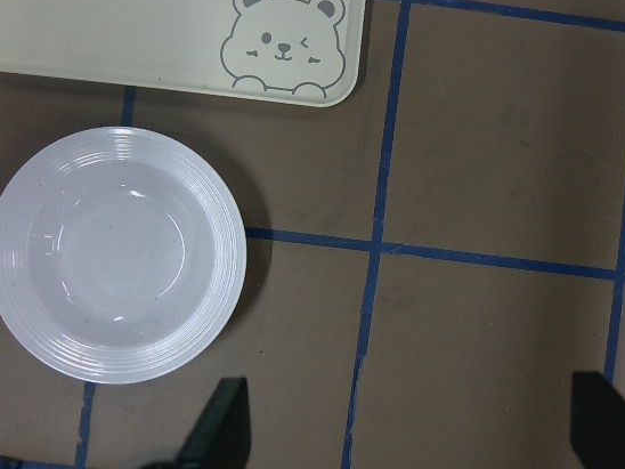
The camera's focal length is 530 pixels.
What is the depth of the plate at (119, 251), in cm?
46.2
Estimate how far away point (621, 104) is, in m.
0.511
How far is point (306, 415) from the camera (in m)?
0.497
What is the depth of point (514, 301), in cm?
50.6
